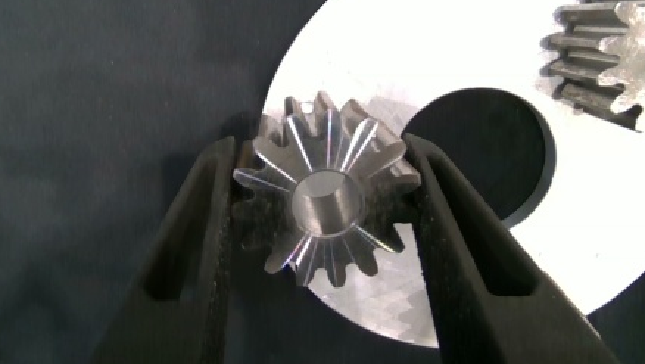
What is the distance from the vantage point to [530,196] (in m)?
0.160

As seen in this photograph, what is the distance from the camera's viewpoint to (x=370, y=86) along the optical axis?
0.471ft

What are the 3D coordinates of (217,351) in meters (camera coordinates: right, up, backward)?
(-0.018, -0.029, -0.081)

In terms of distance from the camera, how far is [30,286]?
179 mm

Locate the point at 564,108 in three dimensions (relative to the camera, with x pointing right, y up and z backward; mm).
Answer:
(70, 22, -147)

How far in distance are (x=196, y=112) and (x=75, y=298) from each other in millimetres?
92

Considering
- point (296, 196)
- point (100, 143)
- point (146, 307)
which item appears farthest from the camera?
point (100, 143)

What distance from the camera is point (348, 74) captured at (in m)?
0.142

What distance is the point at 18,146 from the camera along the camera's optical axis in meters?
0.160

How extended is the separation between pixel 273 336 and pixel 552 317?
4.98 inches

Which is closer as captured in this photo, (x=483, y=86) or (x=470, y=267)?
(x=470, y=267)

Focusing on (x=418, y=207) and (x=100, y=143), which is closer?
(x=418, y=207)

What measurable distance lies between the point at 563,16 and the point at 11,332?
228 mm

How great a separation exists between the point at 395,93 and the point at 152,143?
0.269 feet

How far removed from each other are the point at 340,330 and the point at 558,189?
0.089 m

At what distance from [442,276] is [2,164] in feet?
0.514

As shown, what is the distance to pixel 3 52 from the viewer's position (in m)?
0.149

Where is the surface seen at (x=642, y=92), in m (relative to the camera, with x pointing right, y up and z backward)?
(0.075, 0.021, -0.120)

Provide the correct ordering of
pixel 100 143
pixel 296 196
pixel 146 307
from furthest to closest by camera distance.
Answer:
pixel 100 143 → pixel 296 196 → pixel 146 307

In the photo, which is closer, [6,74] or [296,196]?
[296,196]

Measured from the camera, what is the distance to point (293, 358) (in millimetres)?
186

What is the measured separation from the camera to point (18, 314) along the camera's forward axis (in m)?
0.183

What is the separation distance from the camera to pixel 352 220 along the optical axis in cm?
10.5
